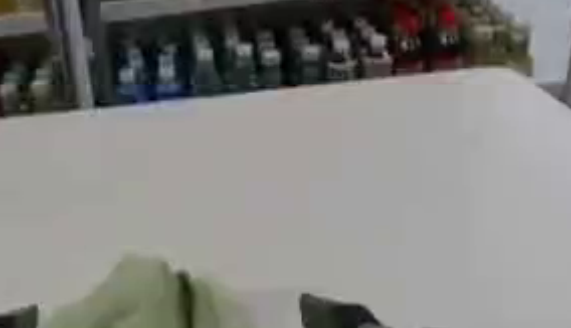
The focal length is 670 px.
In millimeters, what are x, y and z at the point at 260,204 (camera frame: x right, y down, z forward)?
(-20, 28, 475)

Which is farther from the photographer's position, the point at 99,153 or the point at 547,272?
the point at 99,153

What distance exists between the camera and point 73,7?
117.6cm

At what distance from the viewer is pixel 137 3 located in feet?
4.174

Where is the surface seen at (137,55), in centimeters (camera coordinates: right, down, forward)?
(-32.9, -24.1, 144.9)

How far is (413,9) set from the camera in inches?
59.46

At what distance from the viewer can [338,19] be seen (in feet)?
5.137

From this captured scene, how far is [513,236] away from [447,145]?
123 millimetres

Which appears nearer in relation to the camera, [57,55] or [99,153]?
[99,153]

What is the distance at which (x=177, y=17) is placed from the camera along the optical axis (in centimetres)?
153.0

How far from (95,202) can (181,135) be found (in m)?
0.120

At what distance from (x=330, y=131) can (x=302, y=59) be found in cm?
85.2

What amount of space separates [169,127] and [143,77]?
0.836m

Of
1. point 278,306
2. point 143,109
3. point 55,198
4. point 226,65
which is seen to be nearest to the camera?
point 278,306

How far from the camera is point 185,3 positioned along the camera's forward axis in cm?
129.8

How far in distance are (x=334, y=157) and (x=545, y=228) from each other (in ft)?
0.514

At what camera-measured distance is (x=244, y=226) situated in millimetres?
451

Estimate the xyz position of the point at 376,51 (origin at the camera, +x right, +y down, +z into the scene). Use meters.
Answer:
(0.177, -0.228, 1.420)

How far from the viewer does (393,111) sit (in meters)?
0.609

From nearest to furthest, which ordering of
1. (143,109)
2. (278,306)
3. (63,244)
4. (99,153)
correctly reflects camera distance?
(278,306)
(63,244)
(99,153)
(143,109)

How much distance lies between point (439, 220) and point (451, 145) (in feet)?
0.359

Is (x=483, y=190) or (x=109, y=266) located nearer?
(x=109, y=266)

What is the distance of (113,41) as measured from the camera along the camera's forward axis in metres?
1.475
